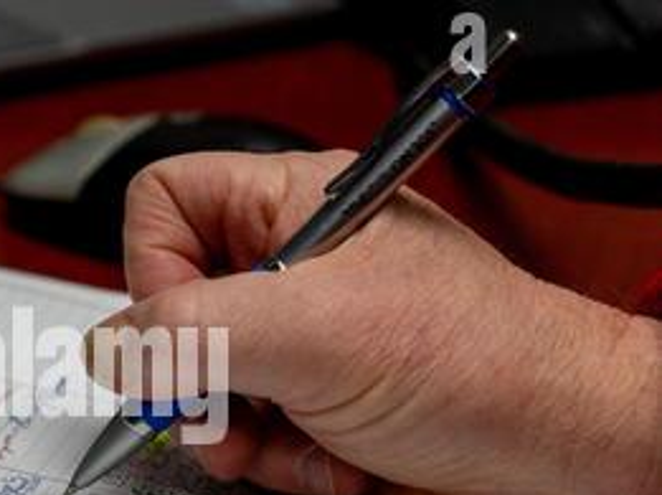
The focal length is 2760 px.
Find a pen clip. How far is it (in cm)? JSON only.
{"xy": [427, 92], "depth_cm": 61.6}
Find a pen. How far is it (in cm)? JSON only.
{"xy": [338, 214], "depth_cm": 61.6}
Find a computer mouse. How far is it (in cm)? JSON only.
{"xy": [107, 168], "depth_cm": 75.9}
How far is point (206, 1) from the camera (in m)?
0.91
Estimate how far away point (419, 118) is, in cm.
61.5
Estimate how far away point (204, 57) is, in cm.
90.3
